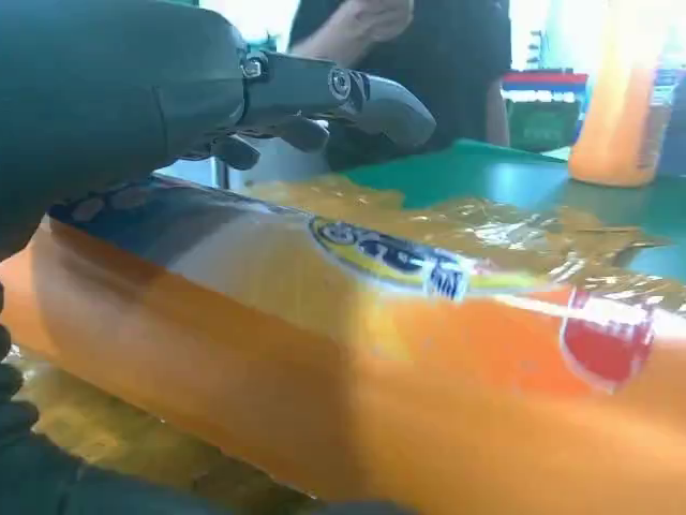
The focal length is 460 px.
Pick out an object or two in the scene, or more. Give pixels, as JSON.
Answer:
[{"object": "bottle", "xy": [465, 355]}]

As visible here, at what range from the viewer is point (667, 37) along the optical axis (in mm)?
389

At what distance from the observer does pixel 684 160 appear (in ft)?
1.734

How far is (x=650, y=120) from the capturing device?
417mm

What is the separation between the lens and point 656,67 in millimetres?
399

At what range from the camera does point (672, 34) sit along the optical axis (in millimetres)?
389
